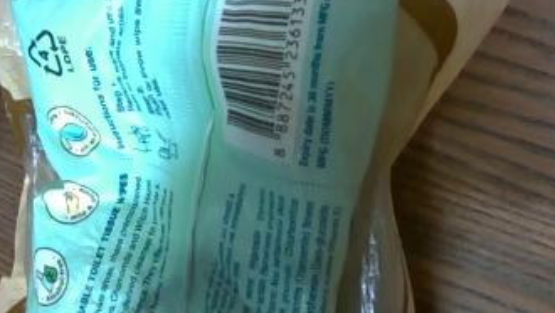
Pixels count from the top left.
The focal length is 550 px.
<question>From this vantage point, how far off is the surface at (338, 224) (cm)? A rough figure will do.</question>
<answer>Depth: 9 cm.</answer>
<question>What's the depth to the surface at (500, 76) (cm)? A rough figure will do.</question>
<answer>Its depth is about 13 cm.</answer>
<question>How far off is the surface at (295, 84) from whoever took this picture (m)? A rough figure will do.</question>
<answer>Estimated at 0.09 m.</answer>
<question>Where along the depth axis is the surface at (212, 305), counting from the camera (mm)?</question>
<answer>I'd say 103 mm.</answer>
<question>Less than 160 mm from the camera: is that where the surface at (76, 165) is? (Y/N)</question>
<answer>Y</answer>
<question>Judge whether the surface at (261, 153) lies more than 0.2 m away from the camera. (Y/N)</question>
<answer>N</answer>
